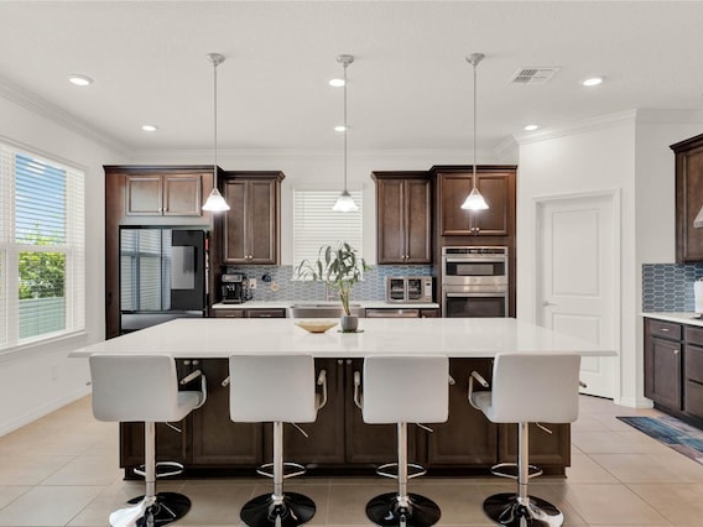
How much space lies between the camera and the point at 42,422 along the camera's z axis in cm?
397

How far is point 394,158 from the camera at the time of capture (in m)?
5.90

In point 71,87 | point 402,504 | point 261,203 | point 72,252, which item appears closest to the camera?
point 402,504

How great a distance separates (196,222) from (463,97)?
315 centimetres

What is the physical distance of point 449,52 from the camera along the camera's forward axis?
314 centimetres

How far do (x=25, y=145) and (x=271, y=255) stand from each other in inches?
100

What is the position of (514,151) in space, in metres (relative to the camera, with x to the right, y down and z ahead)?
(1.88, -1.30, 5.40)

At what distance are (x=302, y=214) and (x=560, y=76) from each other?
3.38 m

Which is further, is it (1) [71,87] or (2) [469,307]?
(2) [469,307]

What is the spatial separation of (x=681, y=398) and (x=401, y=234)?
10.1ft

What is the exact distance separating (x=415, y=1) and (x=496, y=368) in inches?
78.1

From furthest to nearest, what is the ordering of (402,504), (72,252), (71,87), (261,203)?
(261,203) > (72,252) > (71,87) > (402,504)

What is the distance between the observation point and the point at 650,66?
133 inches

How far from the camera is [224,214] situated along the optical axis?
555cm

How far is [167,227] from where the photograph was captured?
524 centimetres

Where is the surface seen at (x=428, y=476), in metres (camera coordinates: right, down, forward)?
(0.48, 1.31, 2.87)

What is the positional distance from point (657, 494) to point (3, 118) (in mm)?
5271

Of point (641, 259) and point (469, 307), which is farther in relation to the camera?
point (469, 307)

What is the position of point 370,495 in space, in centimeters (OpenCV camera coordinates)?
(11, 133, 268)

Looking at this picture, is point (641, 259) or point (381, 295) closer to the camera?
point (641, 259)

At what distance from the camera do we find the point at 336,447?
2848mm

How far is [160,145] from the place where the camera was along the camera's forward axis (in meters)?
5.62

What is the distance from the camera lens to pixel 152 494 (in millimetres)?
2417
